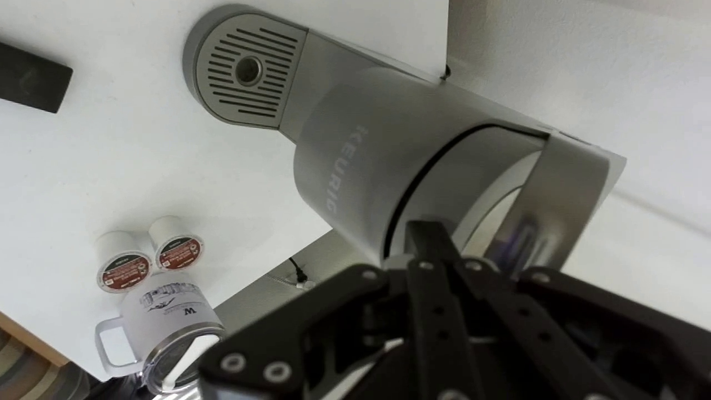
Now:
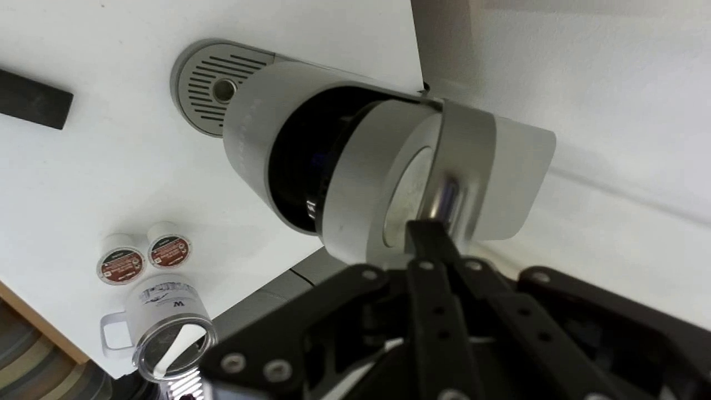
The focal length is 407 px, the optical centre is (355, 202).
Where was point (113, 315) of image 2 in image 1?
[108, 322]
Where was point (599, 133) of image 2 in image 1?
[605, 131]
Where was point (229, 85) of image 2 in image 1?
[252, 63]
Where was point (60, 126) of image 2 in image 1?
[54, 109]
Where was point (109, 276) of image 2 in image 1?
[110, 285]
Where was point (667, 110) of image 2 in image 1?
[681, 118]
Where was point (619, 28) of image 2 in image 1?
[651, 30]
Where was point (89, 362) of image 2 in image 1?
[67, 361]
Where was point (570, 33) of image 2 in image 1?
[596, 27]
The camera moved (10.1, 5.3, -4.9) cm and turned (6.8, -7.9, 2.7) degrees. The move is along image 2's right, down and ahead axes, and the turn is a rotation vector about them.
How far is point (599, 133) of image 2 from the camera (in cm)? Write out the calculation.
Match in image 1: (605, 131)
Lens distortion: small
Without the rotation = (605, 131) rotated by (-6.8, 7.9, -2.7) degrees = (682, 161)
Shift in x = 682 - 599 = 83 px
Pixels from centre = 682 - 355 = 327 px
Depth = (focal length × move right - pixels from centre × move ahead) / shift = (407 × 10.1 - 327 × (-4.9)) / 83 = (4110.7 - (-1602.3)) / 83 = 5713 / 83 = 68.8 cm
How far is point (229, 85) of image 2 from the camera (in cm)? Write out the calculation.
Match in image 1: (252, 63)
Lens distortion: small
Without the rotation = (252, 63) rotated by (-6.8, 7.9, -2.7) degrees = (307, 121)
Shift in x = 307 - 229 = 78 px
Pixels from centre = 307 - 355 = -48 px
Depth = (focal length × move right - pixels from centre × move ahead) / shift = (407 × 10.1 - (-48) × (-4.9)) / 78 = (4110.7 - 235.2) / 78 = 3875.5 / 78 = 49.7 cm
